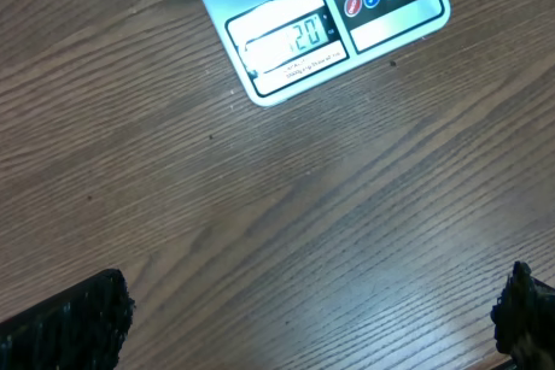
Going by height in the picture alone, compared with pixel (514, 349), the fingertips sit higher.
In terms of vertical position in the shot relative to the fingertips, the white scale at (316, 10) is further up.
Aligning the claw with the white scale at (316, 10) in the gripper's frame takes 3 millimeters to the left and 44 millimeters up.
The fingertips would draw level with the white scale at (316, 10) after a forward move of 207 millimeters.
